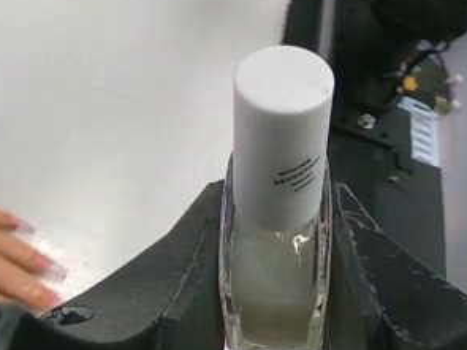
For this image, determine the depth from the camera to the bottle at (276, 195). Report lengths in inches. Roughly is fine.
It's roughly 4in from the lens.

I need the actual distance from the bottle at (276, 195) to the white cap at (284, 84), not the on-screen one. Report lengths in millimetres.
Approximately 20mm.

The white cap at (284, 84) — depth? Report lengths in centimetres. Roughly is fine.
The camera is 9cm from the white cap at (284, 84).

